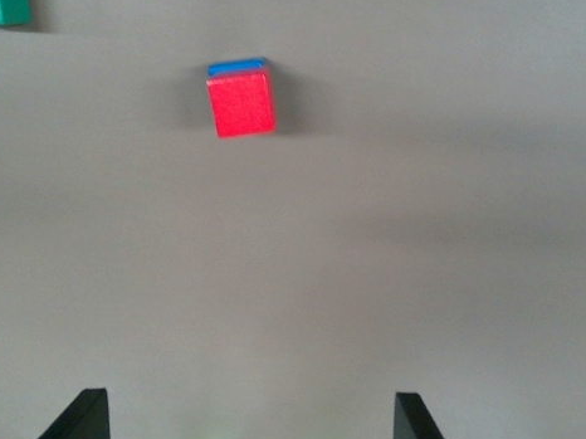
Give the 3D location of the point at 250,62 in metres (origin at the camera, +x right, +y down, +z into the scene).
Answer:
(-0.039, -0.144, 0.447)

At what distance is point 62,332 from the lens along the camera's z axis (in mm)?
609

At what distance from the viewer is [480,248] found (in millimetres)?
565

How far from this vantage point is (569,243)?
1.847ft

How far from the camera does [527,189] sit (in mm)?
537

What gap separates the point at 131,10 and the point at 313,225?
288mm

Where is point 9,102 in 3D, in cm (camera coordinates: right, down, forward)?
(-29.4, -12.1, 49.9)

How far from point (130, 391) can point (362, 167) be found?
0.43 m

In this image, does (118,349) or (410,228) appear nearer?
(410,228)

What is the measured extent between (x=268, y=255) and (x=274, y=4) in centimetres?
26.8

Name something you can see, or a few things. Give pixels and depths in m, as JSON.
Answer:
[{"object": "blue cube", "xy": [235, 67], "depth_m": 0.440}, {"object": "red block", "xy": [240, 105], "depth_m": 0.411}]

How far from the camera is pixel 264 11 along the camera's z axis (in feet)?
1.54

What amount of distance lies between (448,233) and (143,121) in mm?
357

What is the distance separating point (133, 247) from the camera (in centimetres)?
56.3

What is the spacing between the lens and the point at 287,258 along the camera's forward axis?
56.9 centimetres

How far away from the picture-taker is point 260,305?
1.949ft

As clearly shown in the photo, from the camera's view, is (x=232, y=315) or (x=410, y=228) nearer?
(x=410, y=228)

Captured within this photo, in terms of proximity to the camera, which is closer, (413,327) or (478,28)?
(478,28)
